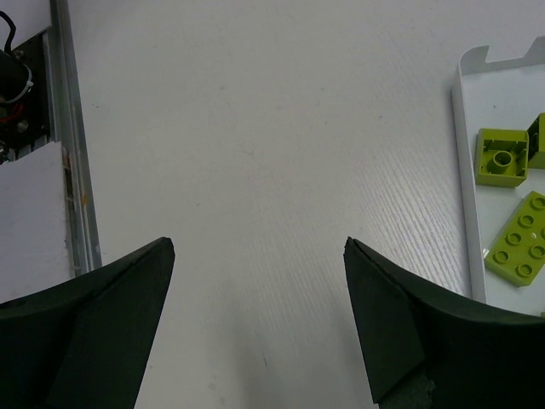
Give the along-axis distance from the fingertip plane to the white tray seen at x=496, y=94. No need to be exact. about 18 cm
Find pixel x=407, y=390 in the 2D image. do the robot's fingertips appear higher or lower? higher
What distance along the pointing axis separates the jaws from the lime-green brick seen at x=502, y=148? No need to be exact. about 13 cm
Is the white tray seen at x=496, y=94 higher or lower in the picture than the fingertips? higher
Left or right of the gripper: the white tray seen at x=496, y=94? right
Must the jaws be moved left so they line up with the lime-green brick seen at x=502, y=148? no
